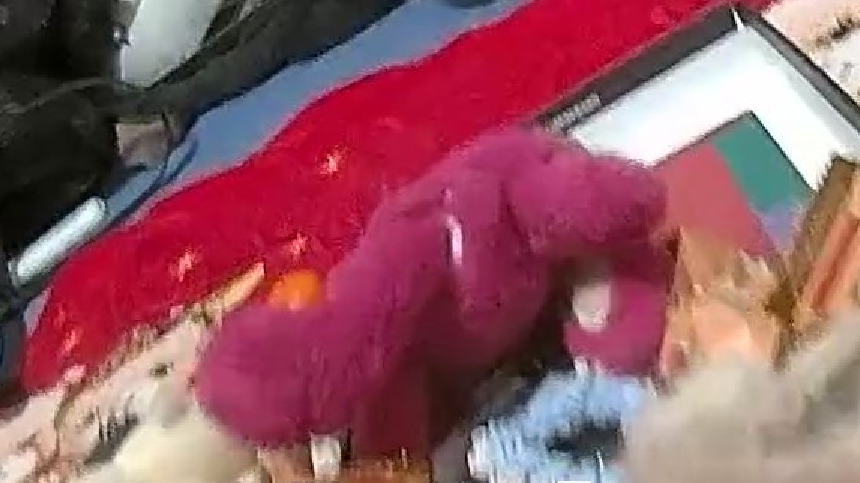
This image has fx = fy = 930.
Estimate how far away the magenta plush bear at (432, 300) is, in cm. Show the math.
Real span ≈ 14.8 cm
Opposite edges: (194, 386), (660, 220)
Span in the image = √((660 − 194)² + (386 − 220)²) = 495 px
Depth = focal length × real span / span in the image = 930 × 14.8 / 495 = 27.8 cm
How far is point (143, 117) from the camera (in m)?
1.035
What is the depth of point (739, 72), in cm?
41.1
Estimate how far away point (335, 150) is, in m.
0.669
